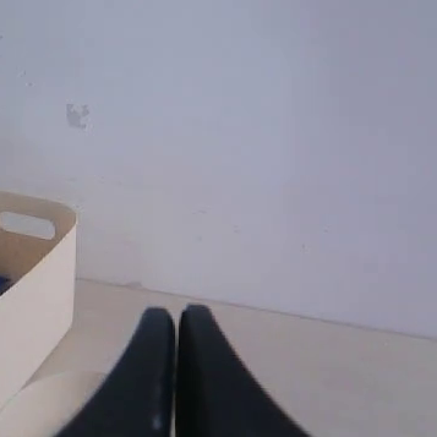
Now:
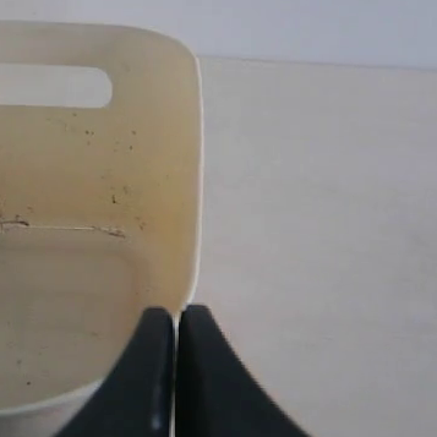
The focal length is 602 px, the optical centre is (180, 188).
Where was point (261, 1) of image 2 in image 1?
[320, 275]
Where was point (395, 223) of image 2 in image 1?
out of view
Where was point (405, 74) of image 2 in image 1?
out of view
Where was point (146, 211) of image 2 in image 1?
out of view
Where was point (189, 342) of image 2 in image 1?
on the gripper
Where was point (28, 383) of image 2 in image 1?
out of view
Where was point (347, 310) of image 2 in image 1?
out of view
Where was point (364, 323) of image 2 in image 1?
out of view
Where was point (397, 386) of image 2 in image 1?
out of view
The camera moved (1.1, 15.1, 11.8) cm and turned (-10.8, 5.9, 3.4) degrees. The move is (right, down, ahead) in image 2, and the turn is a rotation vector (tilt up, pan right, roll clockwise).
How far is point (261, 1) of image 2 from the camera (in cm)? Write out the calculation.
Match in image 1: (320, 275)
Lens distortion: small
Without the rotation = (320, 275) rotated by (10.8, -5.9, -3.4) degrees = (256, 154)
Disparity in y = 154 - 1 = 153 px
Pixels from centre = 154 - 188 = -34 px
Depth = (focal length * move down - pixels from centre * move ahead) / disparity = (602 * 15.1 - (-34) * 11.8) / 153 = (9090.2 - (-401.2)) / 153 = 9491.4 / 153 = 62.0 cm
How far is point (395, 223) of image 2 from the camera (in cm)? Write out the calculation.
Match in image 1: out of view, so can't triangulate
Depth by eye ~ 43.8 cm
